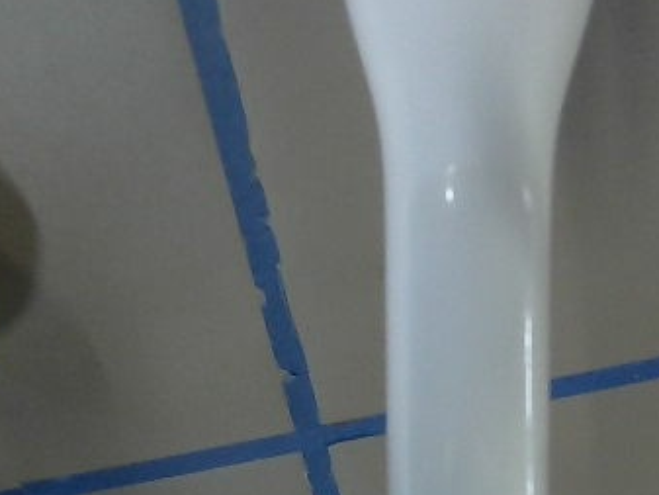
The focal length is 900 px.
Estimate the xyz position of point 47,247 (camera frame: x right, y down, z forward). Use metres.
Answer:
(-0.084, 0.000, 0.280)

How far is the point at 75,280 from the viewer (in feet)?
0.939

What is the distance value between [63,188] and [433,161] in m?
0.173

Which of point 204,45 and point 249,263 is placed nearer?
point 204,45

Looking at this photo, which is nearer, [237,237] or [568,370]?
[237,237]

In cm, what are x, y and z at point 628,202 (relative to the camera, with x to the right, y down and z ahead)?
(9.6, -1.5, 28.5)

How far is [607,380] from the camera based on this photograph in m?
0.322

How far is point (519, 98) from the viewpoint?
121 millimetres

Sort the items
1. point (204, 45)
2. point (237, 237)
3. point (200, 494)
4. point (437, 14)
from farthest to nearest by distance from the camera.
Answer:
point (200, 494)
point (237, 237)
point (204, 45)
point (437, 14)

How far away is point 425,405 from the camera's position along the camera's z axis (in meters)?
0.126

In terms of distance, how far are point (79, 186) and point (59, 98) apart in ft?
0.088

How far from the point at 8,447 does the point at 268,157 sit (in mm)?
142

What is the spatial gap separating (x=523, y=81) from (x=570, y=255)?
18.2 centimetres

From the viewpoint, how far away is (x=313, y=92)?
26.0 cm

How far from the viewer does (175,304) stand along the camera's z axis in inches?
11.53

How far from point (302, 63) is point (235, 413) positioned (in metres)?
0.128

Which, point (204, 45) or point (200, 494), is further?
point (200, 494)

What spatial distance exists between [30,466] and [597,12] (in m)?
0.241

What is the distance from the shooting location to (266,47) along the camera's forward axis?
0.253m

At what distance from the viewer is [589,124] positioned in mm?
271

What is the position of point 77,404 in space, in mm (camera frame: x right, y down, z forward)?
(-85, 53, 311)

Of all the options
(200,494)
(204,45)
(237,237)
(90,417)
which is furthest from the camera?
(200,494)

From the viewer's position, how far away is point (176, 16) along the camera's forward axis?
24.7 cm
